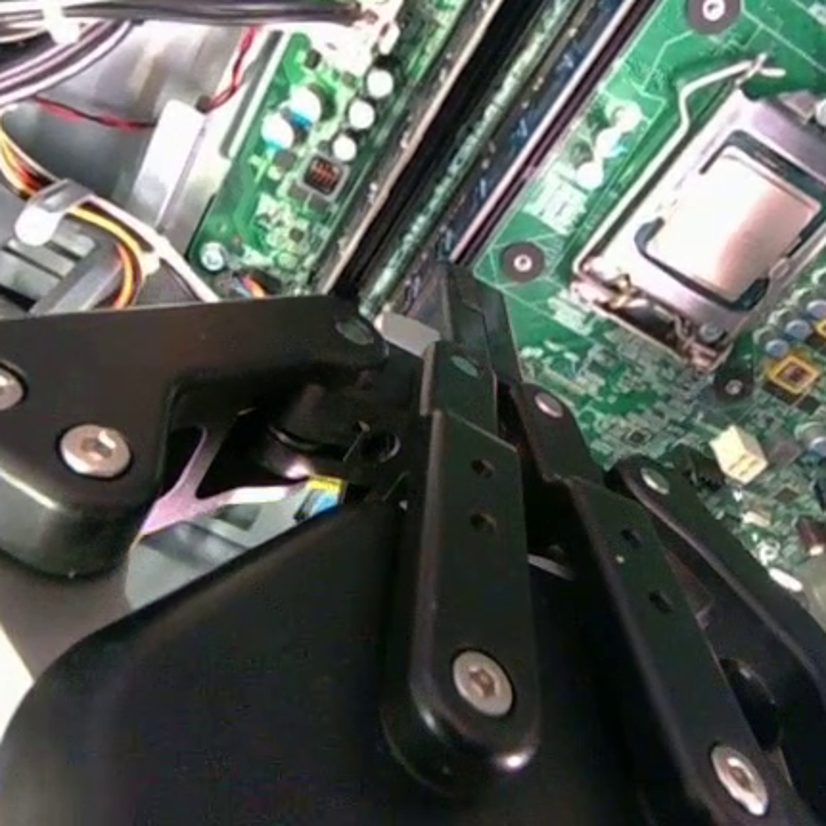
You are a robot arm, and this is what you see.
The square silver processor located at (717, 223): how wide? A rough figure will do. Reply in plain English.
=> Roughly 7 centimetres.
